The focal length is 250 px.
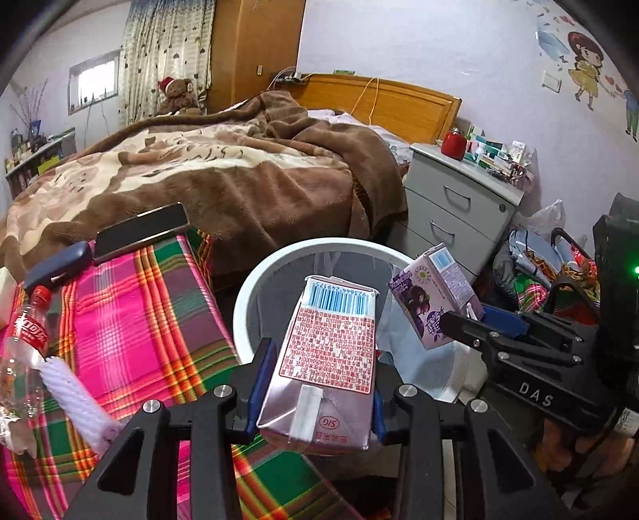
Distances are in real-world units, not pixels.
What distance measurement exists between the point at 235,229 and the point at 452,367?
1.613ft

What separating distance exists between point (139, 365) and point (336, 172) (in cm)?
67.9

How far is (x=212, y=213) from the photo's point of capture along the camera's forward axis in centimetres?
50.4

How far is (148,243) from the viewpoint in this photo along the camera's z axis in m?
0.271

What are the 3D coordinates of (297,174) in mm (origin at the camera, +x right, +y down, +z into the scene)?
(-54, -291, 627)

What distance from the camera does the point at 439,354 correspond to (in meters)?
0.239

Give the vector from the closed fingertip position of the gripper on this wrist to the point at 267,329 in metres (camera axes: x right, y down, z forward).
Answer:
(-0.057, 0.022, 0.148)

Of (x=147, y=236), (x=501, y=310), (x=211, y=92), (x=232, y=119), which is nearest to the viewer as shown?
(x=501, y=310)

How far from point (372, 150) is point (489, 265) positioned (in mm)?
520

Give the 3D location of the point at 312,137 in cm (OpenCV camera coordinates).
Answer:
(-1.4, -51.0, 77.0)

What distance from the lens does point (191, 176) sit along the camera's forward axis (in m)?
0.494

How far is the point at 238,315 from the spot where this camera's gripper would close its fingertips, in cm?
10.4

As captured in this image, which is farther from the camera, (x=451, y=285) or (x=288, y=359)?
(x=451, y=285)

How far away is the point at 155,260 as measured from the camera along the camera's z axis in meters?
0.253

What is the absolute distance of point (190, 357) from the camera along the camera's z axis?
18.0 centimetres

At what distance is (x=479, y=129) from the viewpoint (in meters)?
0.754

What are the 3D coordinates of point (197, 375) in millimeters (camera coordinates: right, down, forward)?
(-95, 75, 170)

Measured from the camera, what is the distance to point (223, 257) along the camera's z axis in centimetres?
52.6

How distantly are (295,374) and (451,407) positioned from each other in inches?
2.24

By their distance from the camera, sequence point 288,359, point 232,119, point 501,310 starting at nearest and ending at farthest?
1. point 288,359
2. point 501,310
3. point 232,119

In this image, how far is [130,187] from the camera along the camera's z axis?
1.489 ft

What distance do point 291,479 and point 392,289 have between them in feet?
0.535

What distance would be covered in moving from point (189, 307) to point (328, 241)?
18.1cm

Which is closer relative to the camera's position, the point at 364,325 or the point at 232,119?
the point at 364,325

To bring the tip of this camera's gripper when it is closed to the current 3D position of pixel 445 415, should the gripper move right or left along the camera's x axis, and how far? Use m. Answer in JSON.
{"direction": "right", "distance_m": 0.043}

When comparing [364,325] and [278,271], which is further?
[278,271]

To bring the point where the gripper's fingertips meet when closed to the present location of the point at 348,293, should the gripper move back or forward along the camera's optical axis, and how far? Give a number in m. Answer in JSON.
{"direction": "back", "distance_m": 0.026}
